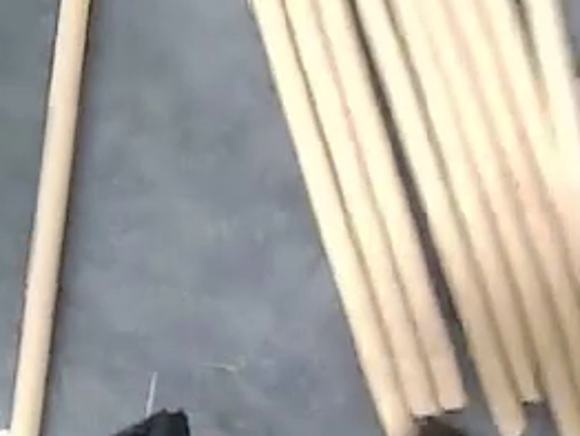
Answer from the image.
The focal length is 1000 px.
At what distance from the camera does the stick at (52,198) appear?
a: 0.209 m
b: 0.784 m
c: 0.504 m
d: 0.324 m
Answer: a
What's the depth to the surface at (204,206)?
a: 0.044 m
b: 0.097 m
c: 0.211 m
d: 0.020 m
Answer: c
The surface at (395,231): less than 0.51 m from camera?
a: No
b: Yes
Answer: b
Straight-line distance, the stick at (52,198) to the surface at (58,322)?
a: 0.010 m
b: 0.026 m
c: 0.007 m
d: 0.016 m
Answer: b
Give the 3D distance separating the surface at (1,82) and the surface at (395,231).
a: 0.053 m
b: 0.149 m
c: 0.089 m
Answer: c
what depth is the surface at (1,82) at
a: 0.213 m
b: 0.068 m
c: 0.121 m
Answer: a
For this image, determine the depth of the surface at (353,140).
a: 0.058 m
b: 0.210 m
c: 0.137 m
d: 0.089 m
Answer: b
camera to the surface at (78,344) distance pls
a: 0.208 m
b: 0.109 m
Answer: a
